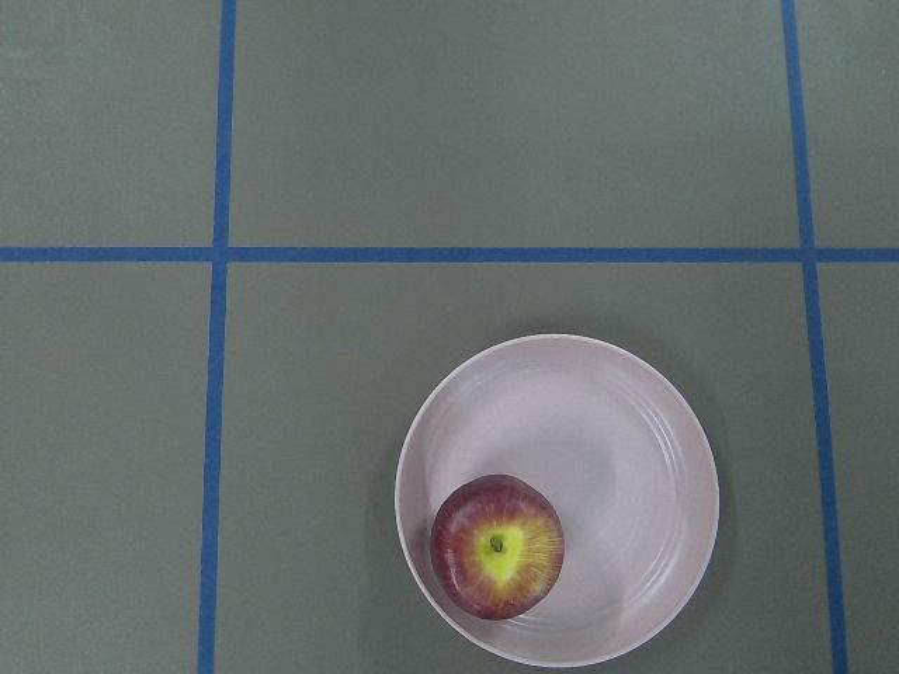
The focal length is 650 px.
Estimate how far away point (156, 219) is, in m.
0.439
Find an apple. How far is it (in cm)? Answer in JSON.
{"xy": [497, 544], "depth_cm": 35.3}
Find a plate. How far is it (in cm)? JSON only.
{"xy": [566, 413], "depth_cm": 42.8}
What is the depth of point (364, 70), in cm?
45.7
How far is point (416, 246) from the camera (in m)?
0.443
